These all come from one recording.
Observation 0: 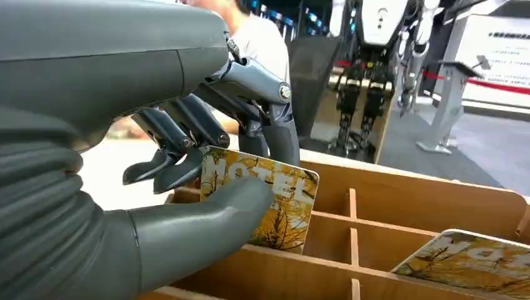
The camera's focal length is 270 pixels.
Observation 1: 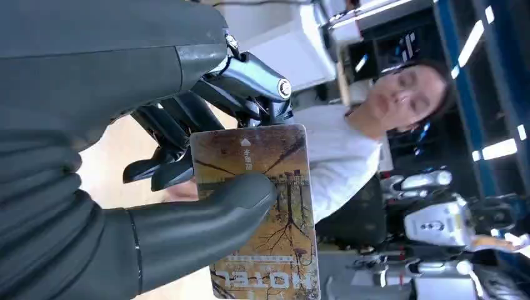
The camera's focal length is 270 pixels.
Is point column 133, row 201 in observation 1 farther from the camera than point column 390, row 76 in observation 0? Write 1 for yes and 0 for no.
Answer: 0
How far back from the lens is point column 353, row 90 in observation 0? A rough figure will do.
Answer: roughly 2.1m
